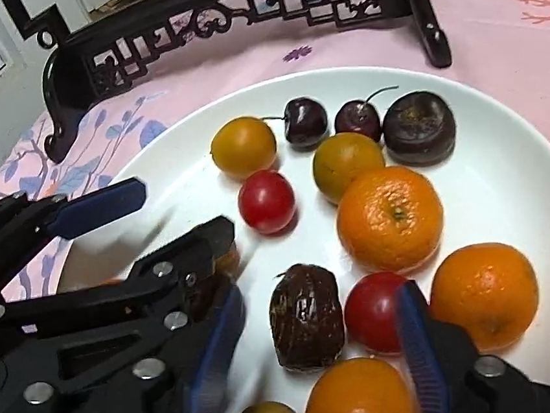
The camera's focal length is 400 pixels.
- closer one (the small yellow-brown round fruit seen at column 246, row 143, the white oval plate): white oval plate
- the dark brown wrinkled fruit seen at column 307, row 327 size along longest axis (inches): 1.5
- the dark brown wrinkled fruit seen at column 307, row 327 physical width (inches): 1.0
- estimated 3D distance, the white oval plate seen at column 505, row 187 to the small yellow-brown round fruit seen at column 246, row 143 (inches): 5.4
